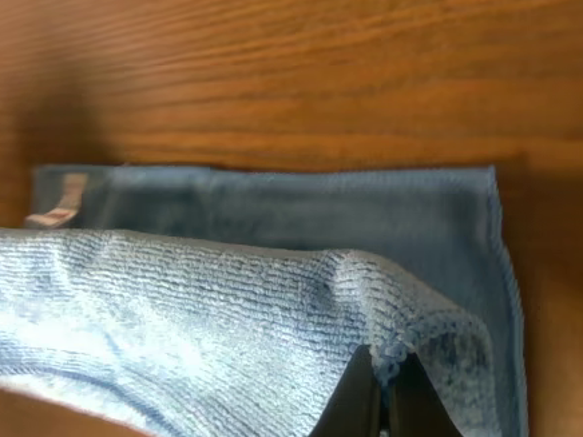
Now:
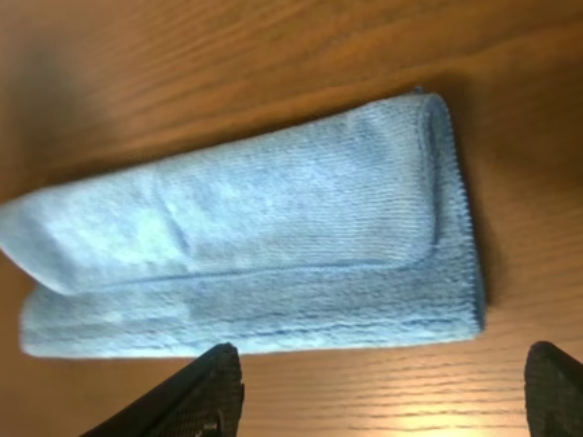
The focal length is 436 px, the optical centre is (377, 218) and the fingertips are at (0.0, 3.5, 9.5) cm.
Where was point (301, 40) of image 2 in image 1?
[367, 71]
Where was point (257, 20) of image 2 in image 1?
[319, 38]
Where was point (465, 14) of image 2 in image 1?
[575, 91]
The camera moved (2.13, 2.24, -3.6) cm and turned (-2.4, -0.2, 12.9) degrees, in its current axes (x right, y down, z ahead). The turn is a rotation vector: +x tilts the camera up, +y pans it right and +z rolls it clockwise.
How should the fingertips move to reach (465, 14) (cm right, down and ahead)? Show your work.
In image 1: (575, 91)
Lens distortion: small
Without the rotation = (575, 91) rotated by (2.4, 0.2, -12.9) degrees = (544, 29)
Disparity in x = 544 − 465 = 79 px
Pixels from centre = 544 − 377 = 167 px
Depth = (focal length × move right − pixels from centre × move ahead) ÷ disparity = (436 × 2.13 − 167 × (-3.6)) ÷ 79 = (928.68 − (-601.2)) ÷ 79 = 1529.88 ÷ 79 = 19.4 cm
Right of the camera = (x − centre x) × depth ÷ focal length = (465 − 377) × 19.4 ÷ 436 = 3.9 cm
Down from the camera = (y − centre y) × depth ÷ focal length = (14 − 218) × 19.4 ÷ 436 = -9.1 cm
From the fingertips = (right, down, depth) − fingertips = (3.9, -9.1, 19.4) − (0.0, 3.5, 9.5) = (3.9, -12.6, 9.9) cm
Would closing now pinch that exact spot? no
